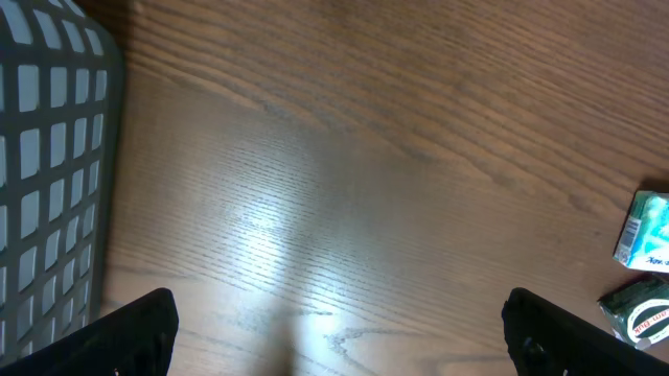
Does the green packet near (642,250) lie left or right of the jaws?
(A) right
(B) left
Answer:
A
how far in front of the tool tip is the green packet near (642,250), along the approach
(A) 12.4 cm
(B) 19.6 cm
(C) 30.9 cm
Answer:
B
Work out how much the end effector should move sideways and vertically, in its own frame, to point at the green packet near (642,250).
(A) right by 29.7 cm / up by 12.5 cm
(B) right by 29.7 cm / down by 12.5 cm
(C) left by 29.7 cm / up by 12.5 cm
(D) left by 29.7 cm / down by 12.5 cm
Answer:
B
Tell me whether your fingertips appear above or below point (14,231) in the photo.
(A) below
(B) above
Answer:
A
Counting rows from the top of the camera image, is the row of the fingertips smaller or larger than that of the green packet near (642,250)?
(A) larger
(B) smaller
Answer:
A
